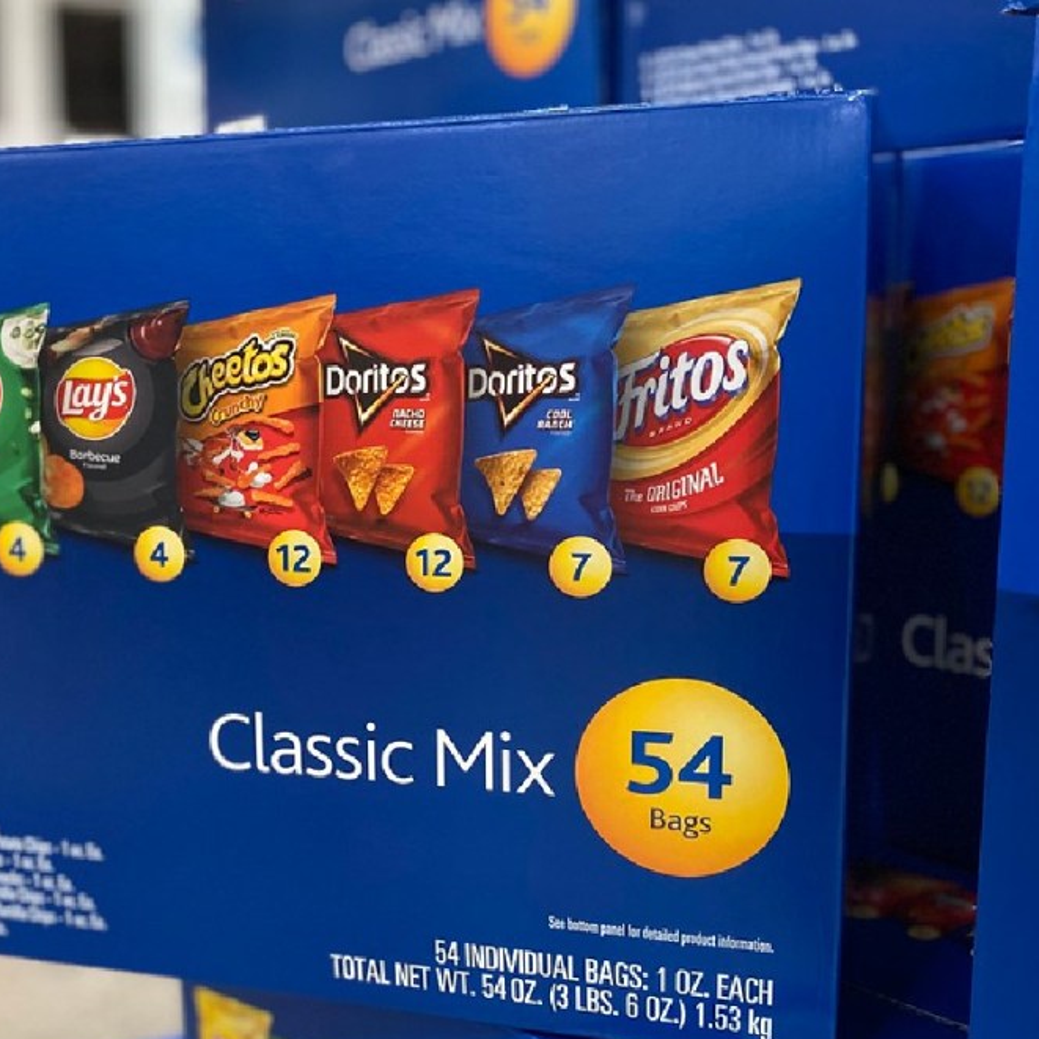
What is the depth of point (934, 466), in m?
0.787
